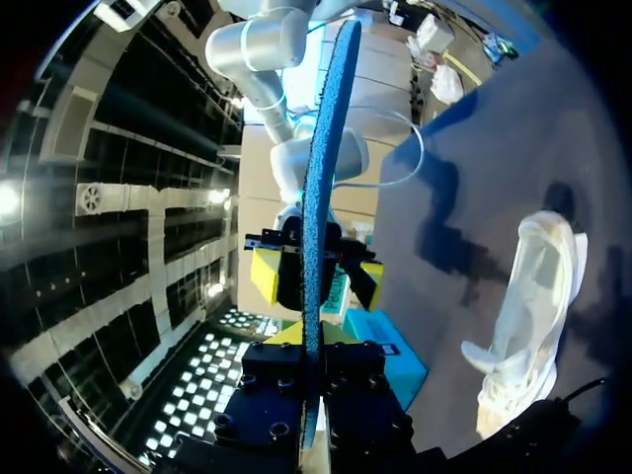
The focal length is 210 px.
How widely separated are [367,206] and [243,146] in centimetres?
147.8

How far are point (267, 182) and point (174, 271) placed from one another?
5191 millimetres

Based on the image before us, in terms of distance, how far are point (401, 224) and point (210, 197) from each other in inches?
290.51

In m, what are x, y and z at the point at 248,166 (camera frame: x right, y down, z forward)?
(-0.689, -0.794, 2.017)

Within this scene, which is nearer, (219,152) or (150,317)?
(150,317)

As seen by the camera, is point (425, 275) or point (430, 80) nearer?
point (425, 275)

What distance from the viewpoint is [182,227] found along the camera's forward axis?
5.593 meters

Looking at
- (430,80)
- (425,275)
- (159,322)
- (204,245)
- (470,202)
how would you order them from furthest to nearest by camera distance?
(204,245) → (159,322) → (430,80) → (425,275) → (470,202)

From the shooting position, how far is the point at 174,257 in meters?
5.353

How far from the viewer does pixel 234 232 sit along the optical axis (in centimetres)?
757.7

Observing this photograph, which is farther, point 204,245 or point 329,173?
point 204,245

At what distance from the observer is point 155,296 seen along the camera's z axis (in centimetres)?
448.3

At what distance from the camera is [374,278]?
0.576ft

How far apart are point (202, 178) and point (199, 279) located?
367.7 centimetres

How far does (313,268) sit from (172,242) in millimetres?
6685

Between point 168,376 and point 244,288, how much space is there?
5279 millimetres

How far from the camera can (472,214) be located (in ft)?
1.065

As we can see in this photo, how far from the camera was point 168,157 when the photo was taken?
437.9 cm

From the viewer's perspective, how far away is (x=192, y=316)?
631.1cm

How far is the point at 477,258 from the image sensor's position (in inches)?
11.80

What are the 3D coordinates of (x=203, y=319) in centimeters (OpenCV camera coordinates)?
(-443.8, 311.9, 718.0)

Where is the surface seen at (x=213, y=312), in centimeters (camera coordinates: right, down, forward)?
(-418.5, 294.2, 766.9)

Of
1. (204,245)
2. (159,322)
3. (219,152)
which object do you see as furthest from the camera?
(204,245)
